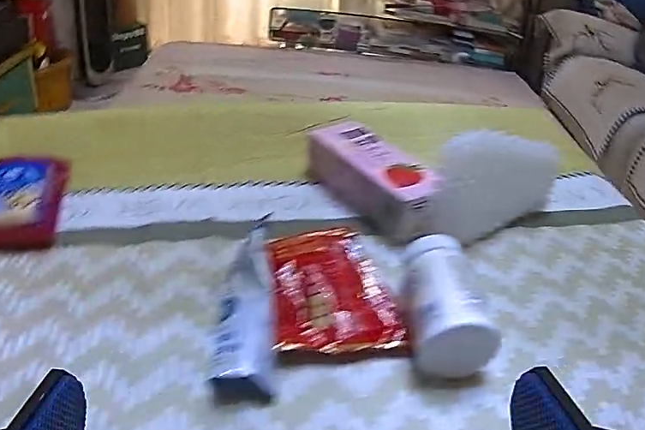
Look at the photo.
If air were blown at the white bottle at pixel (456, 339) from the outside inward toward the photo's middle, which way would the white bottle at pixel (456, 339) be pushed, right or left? Left
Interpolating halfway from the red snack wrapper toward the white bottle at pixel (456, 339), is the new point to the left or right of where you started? Right
